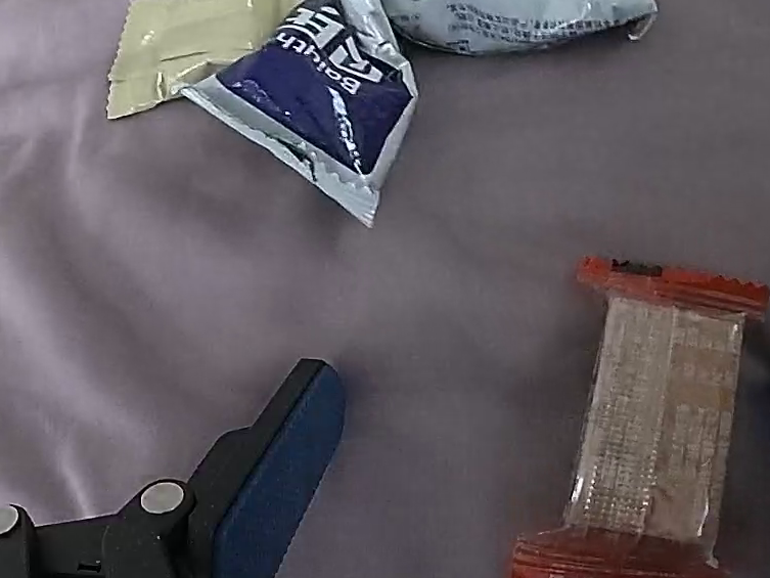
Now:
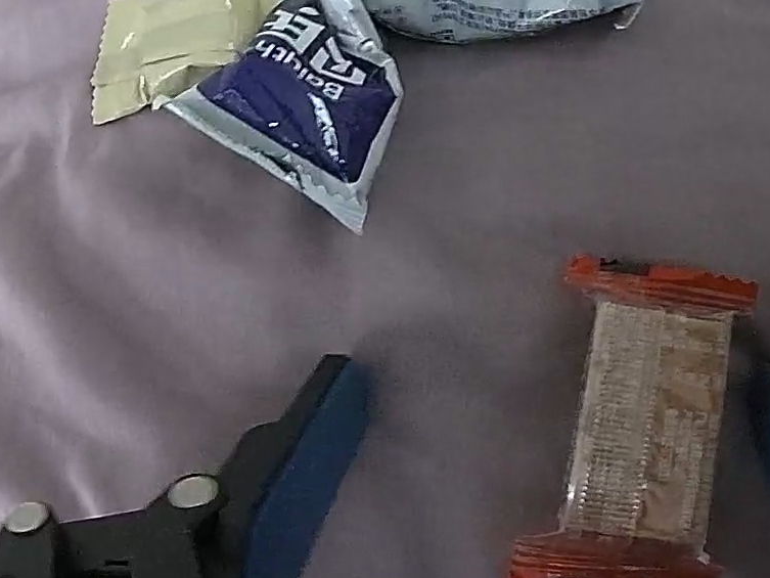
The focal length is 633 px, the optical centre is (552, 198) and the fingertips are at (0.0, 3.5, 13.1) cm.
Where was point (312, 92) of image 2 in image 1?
[330, 84]
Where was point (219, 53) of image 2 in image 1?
[238, 51]
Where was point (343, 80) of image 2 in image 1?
[360, 76]
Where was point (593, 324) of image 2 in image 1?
[604, 318]
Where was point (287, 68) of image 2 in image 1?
[307, 60]
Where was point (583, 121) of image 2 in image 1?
[595, 122]
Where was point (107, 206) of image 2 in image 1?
[116, 199]
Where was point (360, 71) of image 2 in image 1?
[377, 70]
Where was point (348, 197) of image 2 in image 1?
[360, 186]
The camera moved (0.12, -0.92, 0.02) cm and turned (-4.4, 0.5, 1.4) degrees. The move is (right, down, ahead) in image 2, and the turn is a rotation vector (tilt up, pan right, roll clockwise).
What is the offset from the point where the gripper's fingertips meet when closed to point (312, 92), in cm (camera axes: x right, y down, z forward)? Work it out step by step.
Same point in image 1: (330, 84)
Lens distortion: significant, but it mostly cancels in the depth
With the camera's turn undone = (330, 84) rotated by (4.4, -0.5, -1.4) degrees = (317, 38)
Shift in y = 38 - 92 = -54 px
Pixels from centre = 38 - 198 = -160 px
Depth = (focal length * move down - pixels from centre * move ahead) / shift = (633 * (-0.92) - (-160) * 0.02) / (-54) = (-582.36 - (-3.2)) / (-54) = -579.16 / (-54) = 10.7 cm
Right of the camera ~ -4.3 cm
Down from the camera ~ -1.9 cm
Offset = (right, down, depth) - fingertips = (-4.3, -1.9, 10.7) - (0.0, 3.5, 13.1) = (-4.3, -5.4, -2.4) cm
Between the fingers? no
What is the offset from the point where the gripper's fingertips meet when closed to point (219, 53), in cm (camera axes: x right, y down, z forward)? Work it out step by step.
Same point in image 1: (238, 51)
Lens distortion: significant, but it mostly cancels in the depth
With the camera's turn undone = (238, 51) rotated by (4.4, -0.5, -1.4) degrees = (220, 6)
Shift in y = 6 - 53 = -47 px
Pixels from centre = 6 - 198 = -192 px
Depth = (focal length * move down - pixels from centre * move ahead) / shift = (633 * (-0.92) - (-192) * 0.02) / (-47) = (-582.36 - (-3.84)) / (-47) = -578.52 / (-47) = 12.3 cm
Right of the camera ~ -7.3 cm
Down from the camera ~ -3.2 cm
Offset = (right, down, depth) - fingertips = (-7.3, -3.2, 12.3) - (0.0, 3.5, 13.1) = (-7.3, -6.7, -0.8) cm
Between the fingers? no
